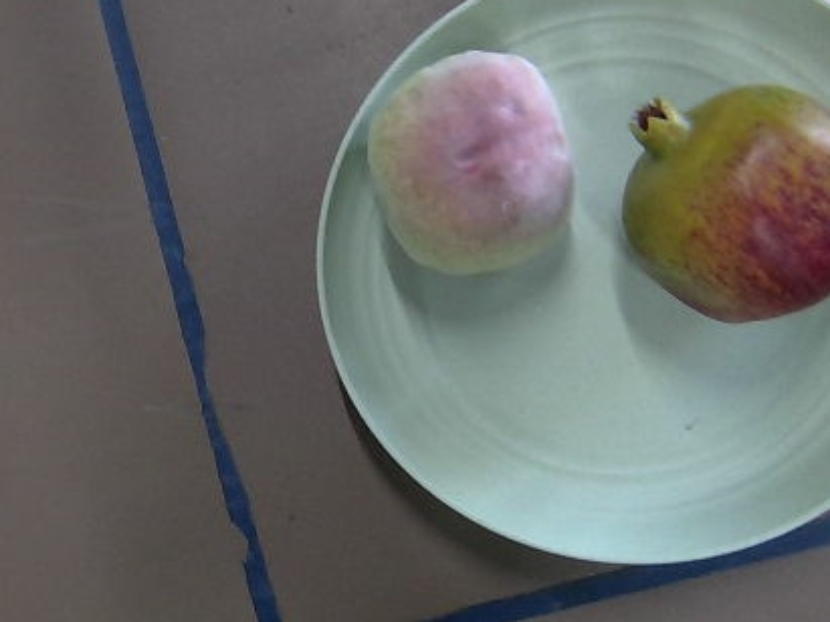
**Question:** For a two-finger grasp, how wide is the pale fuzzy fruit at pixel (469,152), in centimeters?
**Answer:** 6.6 cm

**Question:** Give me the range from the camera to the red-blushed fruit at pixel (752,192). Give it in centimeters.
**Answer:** 28.7 cm.

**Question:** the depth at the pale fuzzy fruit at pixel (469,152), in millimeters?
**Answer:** Depth: 311 mm.

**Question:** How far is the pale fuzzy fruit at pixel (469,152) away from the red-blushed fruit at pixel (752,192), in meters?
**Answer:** roughly 0.087 m

